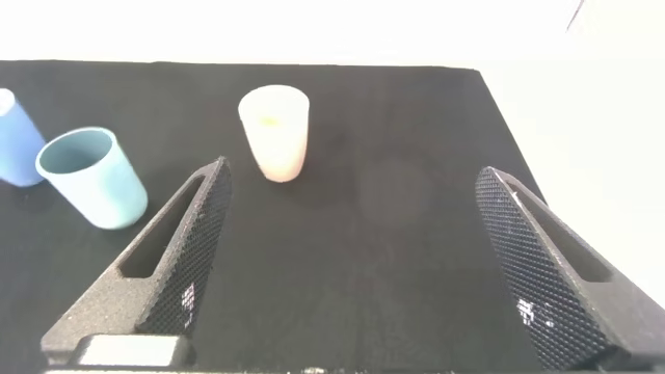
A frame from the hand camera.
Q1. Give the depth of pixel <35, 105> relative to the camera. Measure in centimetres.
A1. approx. 54.3cm

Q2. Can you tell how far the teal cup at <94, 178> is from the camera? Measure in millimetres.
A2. approx. 331mm

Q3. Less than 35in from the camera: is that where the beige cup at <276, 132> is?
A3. yes

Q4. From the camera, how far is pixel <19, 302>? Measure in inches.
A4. approx. 13.3in

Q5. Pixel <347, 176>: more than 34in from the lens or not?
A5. no

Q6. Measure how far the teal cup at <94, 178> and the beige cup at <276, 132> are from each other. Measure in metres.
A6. approx. 0.187m

